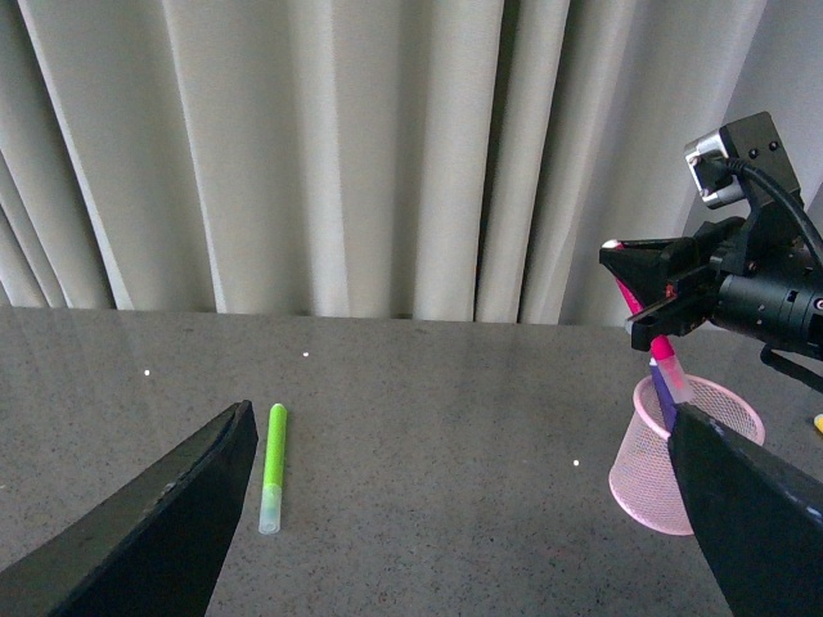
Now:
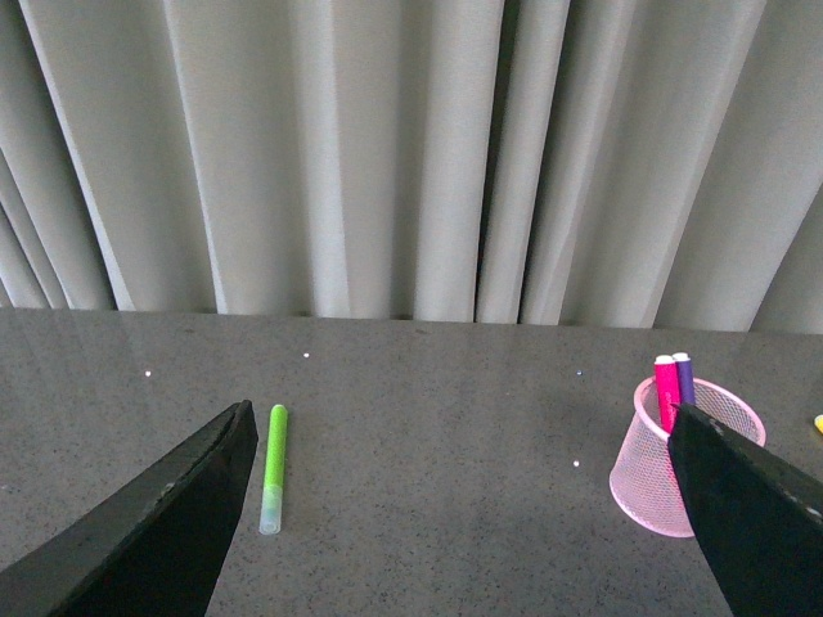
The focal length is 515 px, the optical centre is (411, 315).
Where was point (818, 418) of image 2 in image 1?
[817, 418]
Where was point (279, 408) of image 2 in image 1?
[278, 407]
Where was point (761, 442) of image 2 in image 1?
[760, 441]
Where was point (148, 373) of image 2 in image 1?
[147, 372]
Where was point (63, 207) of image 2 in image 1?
[62, 206]
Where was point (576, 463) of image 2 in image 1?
[576, 462]
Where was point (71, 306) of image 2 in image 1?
[70, 305]
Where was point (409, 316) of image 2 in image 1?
[408, 315]
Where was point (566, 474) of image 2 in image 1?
[566, 474]
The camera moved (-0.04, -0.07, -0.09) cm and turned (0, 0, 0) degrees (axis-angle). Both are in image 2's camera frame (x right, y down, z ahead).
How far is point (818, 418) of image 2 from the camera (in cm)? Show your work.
In image 1: (817, 418)
Lens distortion: small
Corrected for the turn = (817, 418) rotated by (0, 0, 0) degrees = (817, 418)
Disparity in x = 817 - 818 = -1 px, too small to triangulate
Estimated depth ≈ 52.4 cm
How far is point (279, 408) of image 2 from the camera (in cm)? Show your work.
In image 1: (278, 407)
Lens distortion: small
Corrected for the turn = (278, 407) rotated by (0, 0, 0) degrees = (278, 407)
Disparity in x = 278 - 279 = -1 px, too small to triangulate
Estimated depth ≈ 49.0 cm
